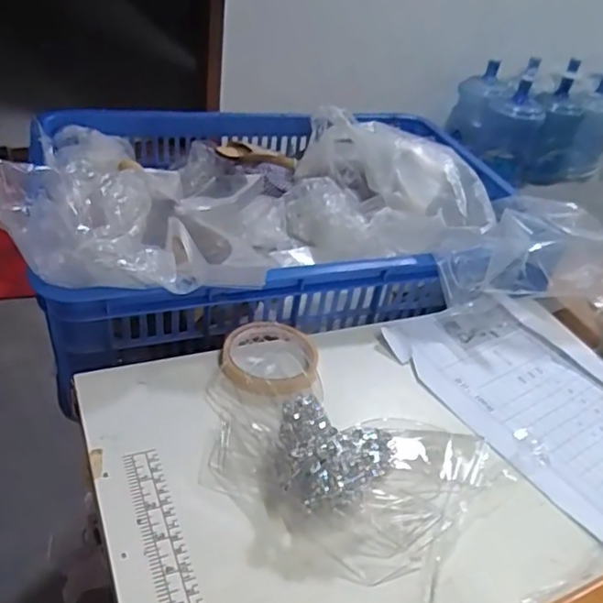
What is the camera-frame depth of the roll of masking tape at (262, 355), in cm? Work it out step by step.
Edges: (218, 360), (318, 360)
Actual size across the line of sight ≈ 9.5 cm
Size in the image = 318 − 218 = 100 px
Focal length ≈ 610 px
Distance = focal length × actual size / size in the image = 610 × 9.5 / 100 = 58.0 cm
